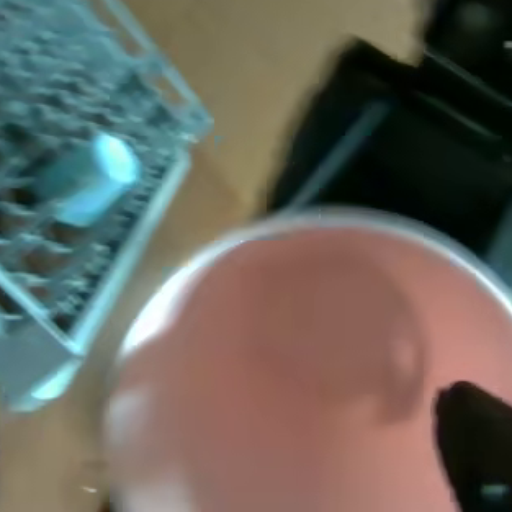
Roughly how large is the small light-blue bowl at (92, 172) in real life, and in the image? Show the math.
Real size ~ 10.2 cm
Opposite edges: (50, 209), (130, 150)
Size in the image = sqrt((130 - 50)**2 + (209 - 150)**2) = 99 px
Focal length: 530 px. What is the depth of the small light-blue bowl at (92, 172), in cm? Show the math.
Distance from the camera = focal length * real size / size in the image = 530 * 10.2 / 99 = 54.6 cm
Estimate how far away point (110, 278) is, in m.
0.569
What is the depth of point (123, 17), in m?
0.749
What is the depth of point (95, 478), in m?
0.472
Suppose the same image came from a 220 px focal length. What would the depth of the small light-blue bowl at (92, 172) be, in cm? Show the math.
Distance from the camera = focal length * real size / size in the image = 220 * 10.2 / 99 = 22.7 cm
